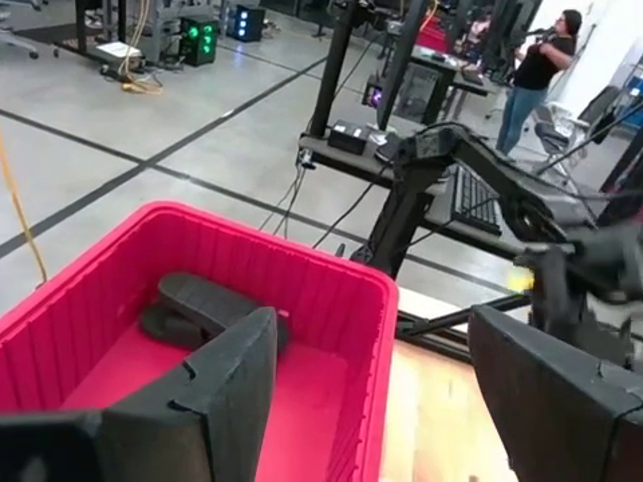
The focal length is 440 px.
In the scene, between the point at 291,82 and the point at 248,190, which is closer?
the point at 248,190

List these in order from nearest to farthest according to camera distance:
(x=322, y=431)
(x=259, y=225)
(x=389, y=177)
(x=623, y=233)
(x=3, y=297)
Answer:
(x=623, y=233)
(x=322, y=431)
(x=389, y=177)
(x=3, y=297)
(x=259, y=225)

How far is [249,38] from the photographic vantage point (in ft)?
19.879

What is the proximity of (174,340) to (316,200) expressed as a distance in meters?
2.443

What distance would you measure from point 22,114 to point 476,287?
3.340 metres

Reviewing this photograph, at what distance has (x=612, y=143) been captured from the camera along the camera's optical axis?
16.274 feet

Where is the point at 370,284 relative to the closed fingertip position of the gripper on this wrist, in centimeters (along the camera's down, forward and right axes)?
(5.2, 60.4, 6.7)

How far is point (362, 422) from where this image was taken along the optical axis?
49.9cm

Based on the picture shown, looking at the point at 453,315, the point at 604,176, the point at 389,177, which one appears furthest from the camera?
the point at 604,176

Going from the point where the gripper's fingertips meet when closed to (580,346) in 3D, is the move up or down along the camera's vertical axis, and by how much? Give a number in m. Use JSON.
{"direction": "down", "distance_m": 0.082}

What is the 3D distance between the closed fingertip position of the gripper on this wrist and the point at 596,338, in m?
0.401

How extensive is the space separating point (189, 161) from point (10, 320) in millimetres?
2807

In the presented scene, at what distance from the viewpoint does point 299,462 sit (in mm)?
635

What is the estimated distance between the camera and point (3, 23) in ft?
13.043

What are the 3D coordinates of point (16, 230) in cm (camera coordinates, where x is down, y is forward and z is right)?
(-4.9, 216.5, -150.1)

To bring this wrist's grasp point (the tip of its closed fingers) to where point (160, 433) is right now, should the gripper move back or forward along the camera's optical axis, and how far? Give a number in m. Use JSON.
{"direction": "back", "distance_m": 0.061}

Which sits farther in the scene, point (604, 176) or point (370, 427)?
point (604, 176)

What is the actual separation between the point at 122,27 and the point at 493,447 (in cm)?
495.2

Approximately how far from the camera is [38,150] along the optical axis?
278.6 centimetres

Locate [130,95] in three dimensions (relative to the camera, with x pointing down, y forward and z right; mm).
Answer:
(-1267, 3825, -1662)

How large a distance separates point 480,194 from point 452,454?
36.18 inches

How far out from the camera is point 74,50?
4.164m

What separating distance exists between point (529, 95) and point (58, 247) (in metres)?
4.057

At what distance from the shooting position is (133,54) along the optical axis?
4117 millimetres

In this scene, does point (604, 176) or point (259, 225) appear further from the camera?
point (604, 176)

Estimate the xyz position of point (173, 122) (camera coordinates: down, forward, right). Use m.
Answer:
(-0.975, 3.608, -1.216)

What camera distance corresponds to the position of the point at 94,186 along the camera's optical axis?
262.3 centimetres
